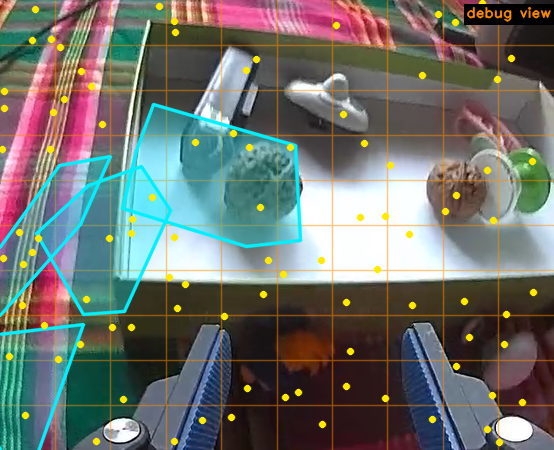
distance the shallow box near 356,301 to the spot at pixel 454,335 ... 5.7 centimeters
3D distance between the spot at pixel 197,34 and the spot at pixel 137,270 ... 12.2 centimeters
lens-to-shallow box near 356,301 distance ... 14.7 centimeters
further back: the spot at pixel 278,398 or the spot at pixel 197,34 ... the spot at pixel 197,34
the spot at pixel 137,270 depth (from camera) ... 16.5 centimeters
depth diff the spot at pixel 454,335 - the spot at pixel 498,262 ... -3.0 centimeters
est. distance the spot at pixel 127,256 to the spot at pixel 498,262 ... 16.1 centimeters
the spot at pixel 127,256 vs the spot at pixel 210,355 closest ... the spot at pixel 210,355
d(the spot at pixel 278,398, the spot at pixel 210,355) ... 5.3 centimeters
